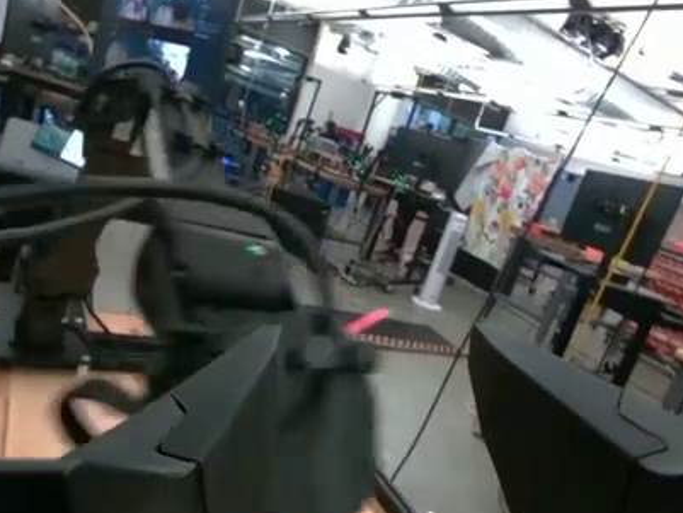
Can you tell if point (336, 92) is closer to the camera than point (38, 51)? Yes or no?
no
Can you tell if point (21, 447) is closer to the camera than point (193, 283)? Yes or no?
no
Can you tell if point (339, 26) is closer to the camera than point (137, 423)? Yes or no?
no
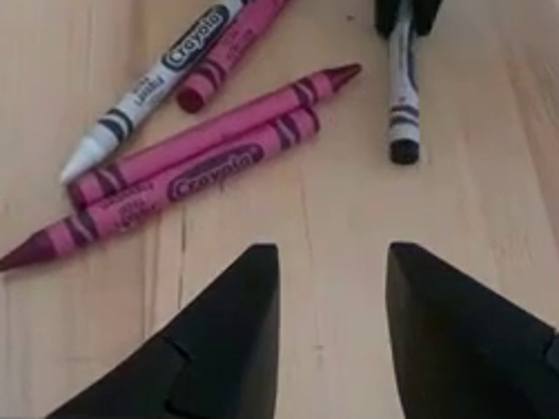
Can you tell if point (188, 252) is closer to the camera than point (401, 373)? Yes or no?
no
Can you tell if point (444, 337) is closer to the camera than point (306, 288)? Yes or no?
yes
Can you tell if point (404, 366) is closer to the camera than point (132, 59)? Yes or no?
yes
